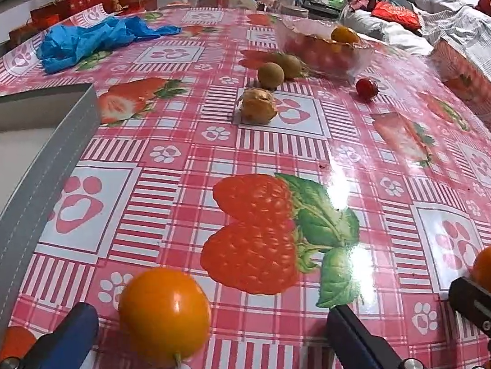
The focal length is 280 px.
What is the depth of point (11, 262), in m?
0.11
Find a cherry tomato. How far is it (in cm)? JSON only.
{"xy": [365, 88], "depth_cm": 23.4}
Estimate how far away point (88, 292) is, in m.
0.12
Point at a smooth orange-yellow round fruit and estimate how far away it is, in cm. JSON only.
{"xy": [164, 317], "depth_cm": 8.5}
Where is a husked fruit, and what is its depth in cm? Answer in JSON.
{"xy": [258, 105], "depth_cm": 18.9}
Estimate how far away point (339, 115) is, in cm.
21.6
